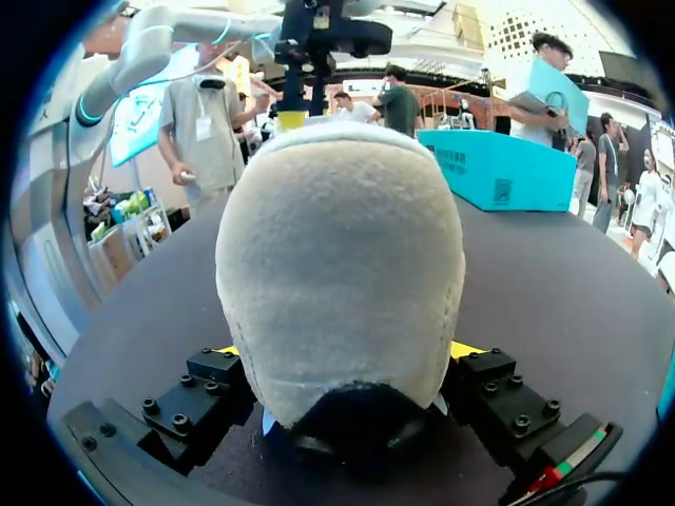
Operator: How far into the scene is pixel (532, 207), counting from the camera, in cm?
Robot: ~33 centimeters.
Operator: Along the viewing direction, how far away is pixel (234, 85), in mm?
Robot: ~818 millimeters.
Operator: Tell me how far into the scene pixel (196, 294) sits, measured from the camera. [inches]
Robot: ~8 inches.
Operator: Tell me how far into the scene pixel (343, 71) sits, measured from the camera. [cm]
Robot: ~475 centimeters.
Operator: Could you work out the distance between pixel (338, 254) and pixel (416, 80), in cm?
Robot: ~762 centimeters.
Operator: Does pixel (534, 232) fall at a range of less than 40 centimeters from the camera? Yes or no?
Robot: Yes.
